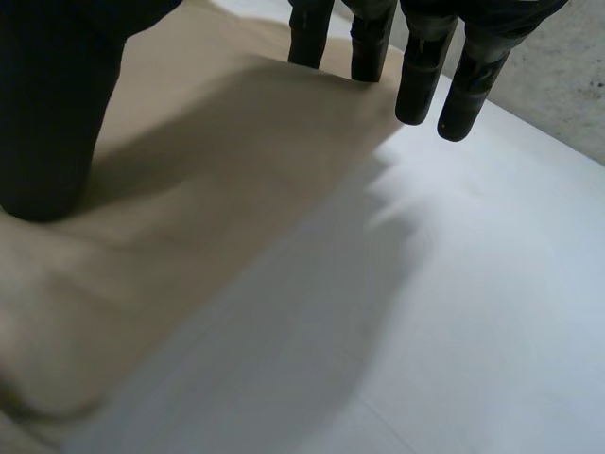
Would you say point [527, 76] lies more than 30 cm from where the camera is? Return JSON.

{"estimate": true}

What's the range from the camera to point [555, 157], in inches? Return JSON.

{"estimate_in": 18.2}

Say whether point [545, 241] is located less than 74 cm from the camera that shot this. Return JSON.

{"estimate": true}

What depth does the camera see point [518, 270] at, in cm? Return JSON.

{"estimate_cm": 30.6}

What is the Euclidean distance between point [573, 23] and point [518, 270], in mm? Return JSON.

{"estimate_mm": 370}

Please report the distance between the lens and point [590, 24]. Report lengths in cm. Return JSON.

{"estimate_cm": 45.6}

